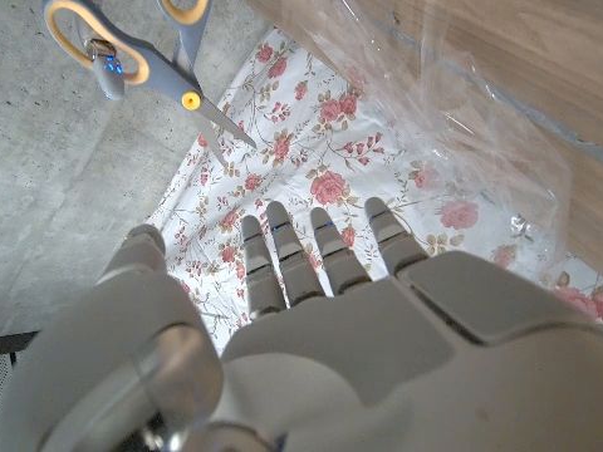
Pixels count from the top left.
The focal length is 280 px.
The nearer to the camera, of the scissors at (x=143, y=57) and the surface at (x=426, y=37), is the scissors at (x=143, y=57).
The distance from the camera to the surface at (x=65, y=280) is 109.5 centimeters.
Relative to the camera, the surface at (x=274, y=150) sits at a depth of 81.5 centimeters.
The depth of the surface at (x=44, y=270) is 99.4 centimeters.
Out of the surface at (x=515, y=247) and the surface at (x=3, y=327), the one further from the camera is the surface at (x=3, y=327).
